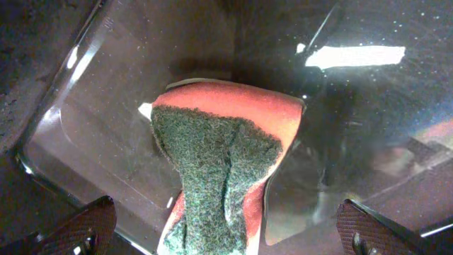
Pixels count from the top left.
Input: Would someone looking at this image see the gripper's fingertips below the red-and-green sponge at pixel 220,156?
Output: yes
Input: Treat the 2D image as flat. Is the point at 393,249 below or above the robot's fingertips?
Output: below
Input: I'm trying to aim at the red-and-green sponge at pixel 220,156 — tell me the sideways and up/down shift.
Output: left by 0.2 cm, then up by 2.9 cm
